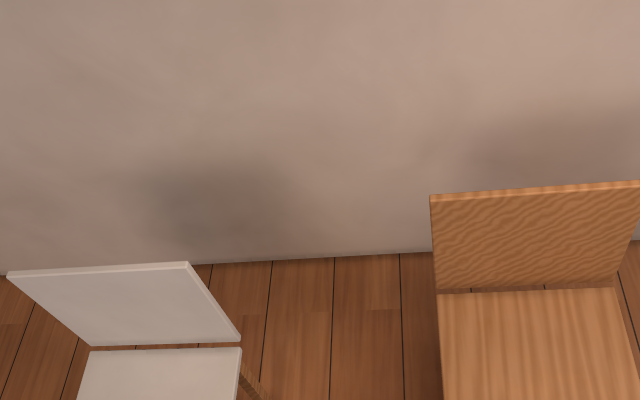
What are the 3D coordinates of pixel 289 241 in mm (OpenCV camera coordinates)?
(-110, 150, 2145)

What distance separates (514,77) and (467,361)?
2.324 feet

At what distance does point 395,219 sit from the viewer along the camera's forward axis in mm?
2000

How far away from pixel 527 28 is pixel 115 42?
977mm

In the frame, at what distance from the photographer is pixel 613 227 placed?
1.300 metres

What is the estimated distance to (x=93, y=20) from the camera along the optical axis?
4.591 ft

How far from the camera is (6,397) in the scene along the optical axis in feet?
6.989

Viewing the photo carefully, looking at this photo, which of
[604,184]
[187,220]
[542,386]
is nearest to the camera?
[604,184]

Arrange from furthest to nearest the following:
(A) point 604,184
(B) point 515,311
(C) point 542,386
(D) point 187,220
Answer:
(D) point 187,220, (B) point 515,311, (C) point 542,386, (A) point 604,184

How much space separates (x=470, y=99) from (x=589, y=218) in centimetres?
44.3

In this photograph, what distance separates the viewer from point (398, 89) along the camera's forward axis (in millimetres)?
1528

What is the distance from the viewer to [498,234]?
1.344 meters

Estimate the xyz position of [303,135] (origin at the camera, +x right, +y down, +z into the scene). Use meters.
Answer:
(-0.047, -0.183, 1.686)

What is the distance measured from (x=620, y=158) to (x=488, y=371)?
75.2cm

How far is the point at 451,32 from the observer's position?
1.377 m

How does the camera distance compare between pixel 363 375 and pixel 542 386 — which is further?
pixel 363 375

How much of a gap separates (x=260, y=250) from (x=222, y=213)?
0.843ft

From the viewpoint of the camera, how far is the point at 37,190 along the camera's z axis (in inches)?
77.39

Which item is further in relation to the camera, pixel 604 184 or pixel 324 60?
pixel 324 60

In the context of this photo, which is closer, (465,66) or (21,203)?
(465,66)

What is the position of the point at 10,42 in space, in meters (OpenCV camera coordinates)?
(-0.763, -0.388, 1.465)

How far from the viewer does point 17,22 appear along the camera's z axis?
141.5cm

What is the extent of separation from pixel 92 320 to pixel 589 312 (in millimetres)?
1245
